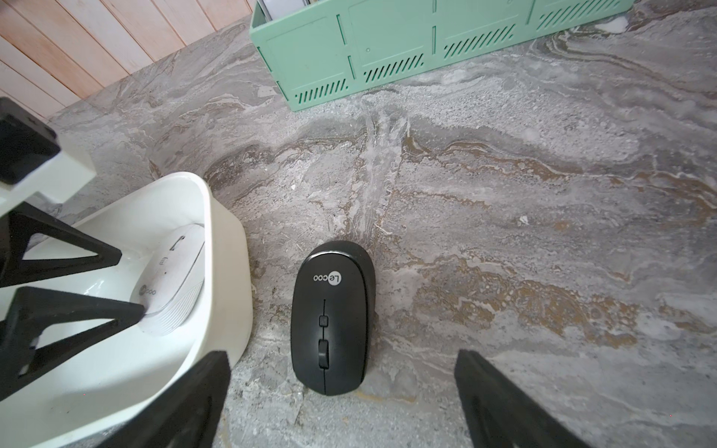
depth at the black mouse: 6.6in.
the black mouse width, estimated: 2.3in.
